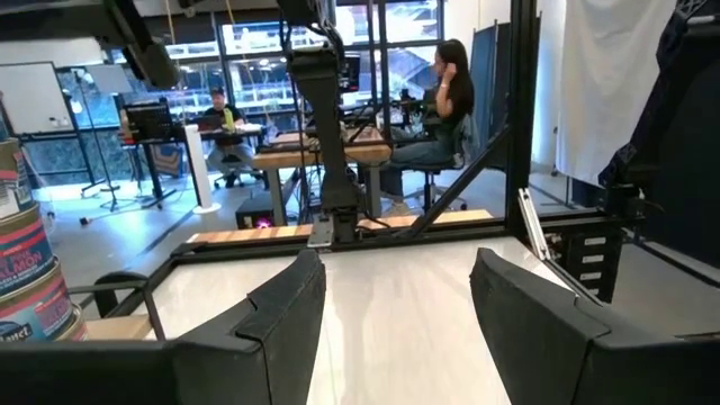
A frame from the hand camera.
How far are point (178, 122) and point (173, 187) from each other? Use feet. Digits only.
3.0
Point (178, 122) or point (243, 244), farther from camera?
point (178, 122)
Work out how far point (524, 39) is from the camera's viewpoint. Use feet. Digits only.
2.2
